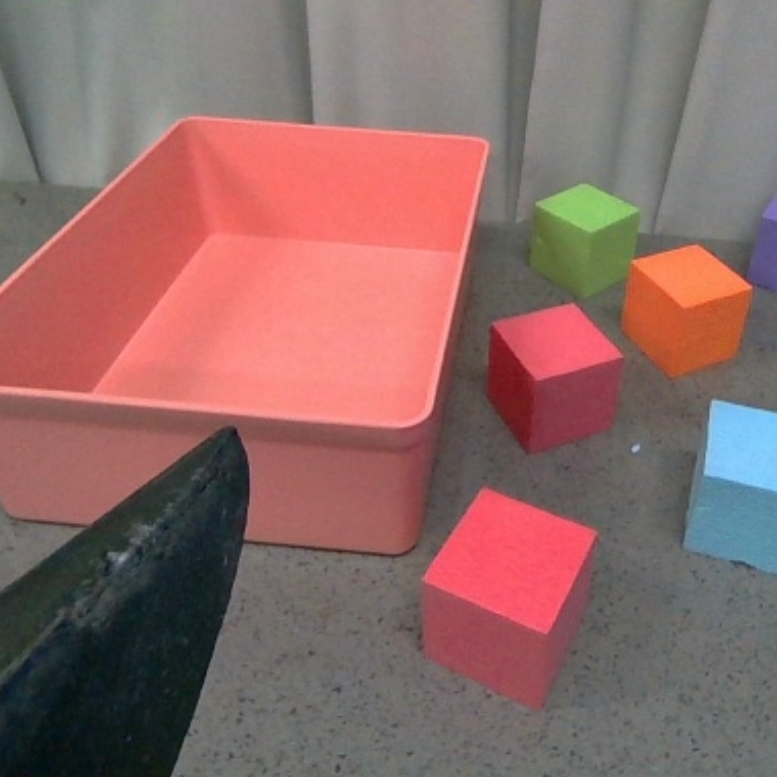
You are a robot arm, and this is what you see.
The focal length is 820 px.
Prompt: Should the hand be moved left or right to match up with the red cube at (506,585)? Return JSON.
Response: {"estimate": "left"}

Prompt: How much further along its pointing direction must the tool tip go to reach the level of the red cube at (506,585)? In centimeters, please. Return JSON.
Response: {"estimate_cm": 16.0}

